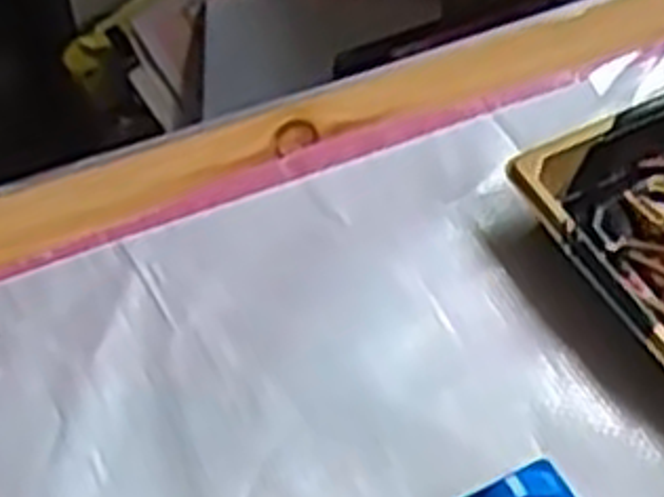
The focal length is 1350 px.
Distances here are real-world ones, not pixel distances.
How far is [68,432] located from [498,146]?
0.653 ft

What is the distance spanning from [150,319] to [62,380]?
0.04 m

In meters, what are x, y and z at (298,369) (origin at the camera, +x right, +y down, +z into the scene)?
(-0.011, 0.041, 0.458)

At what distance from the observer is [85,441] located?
444 mm

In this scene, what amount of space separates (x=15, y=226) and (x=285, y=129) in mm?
109

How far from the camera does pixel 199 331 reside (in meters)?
0.47

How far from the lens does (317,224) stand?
49.8 cm

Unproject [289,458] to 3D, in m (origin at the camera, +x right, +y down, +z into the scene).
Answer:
(-0.014, 0.068, 0.438)

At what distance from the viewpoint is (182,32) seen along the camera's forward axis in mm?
1260

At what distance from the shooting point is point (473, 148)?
526 mm

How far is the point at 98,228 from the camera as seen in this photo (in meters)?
0.51

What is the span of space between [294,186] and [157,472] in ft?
0.42

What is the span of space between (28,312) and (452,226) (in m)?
0.15

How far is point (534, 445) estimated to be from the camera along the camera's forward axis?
17.15 inches

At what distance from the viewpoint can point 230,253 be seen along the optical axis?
1.621 ft

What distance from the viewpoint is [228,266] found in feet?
1.61

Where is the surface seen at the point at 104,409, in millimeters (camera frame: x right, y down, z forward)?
(-75, 54, 453)

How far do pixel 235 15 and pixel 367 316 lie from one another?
824 mm
